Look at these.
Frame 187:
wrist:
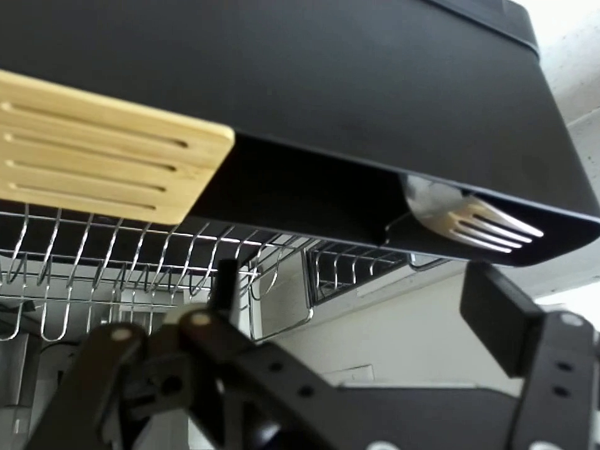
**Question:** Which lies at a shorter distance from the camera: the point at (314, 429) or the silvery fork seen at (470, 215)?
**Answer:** The point at (314, 429)

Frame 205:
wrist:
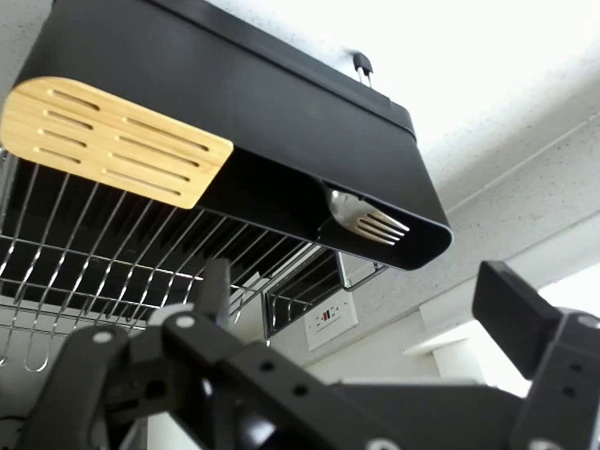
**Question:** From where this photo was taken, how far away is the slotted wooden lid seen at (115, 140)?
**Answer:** Roughly 9.1 inches

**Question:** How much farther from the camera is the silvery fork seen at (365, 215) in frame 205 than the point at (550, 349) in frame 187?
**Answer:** 8.4 inches

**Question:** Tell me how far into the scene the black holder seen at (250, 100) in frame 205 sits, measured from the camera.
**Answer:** Roughly 11.1 inches

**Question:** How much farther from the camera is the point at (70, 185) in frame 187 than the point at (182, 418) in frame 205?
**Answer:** 1.1 inches

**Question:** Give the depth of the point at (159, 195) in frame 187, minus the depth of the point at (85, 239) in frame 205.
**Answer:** -12.2 inches

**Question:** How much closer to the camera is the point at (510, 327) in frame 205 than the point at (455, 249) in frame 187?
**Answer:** 3.4 inches

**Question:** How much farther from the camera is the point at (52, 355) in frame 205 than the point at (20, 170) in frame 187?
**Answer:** 29.4 inches

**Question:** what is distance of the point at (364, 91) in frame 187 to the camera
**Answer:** Roughly 6.5 inches

